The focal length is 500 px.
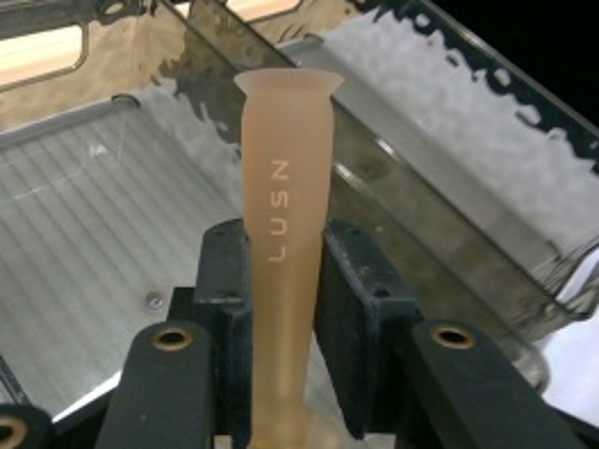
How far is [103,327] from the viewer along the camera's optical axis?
21.3 cm

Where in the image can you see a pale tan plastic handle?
(283,158)

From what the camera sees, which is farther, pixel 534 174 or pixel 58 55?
pixel 534 174

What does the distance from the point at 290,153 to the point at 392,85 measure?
0.336 meters

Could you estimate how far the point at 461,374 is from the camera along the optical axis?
0.209ft

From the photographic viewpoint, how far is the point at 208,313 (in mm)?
73

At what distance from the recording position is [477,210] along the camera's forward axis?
36.0 cm

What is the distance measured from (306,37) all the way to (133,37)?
0.181 metres

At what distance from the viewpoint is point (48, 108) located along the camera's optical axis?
0.866 ft

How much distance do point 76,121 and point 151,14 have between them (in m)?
0.076

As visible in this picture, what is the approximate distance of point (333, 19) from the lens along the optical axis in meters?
0.403

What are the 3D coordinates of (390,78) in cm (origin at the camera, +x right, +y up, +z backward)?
(6.9, 11.3, -39.2)

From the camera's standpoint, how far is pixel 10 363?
0.190 meters

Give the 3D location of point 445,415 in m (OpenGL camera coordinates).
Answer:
(0.017, -0.022, -0.060)

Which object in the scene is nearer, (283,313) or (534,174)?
(283,313)

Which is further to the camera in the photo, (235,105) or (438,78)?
(438,78)

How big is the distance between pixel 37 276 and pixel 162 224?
6.8 cm

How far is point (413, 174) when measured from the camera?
235mm
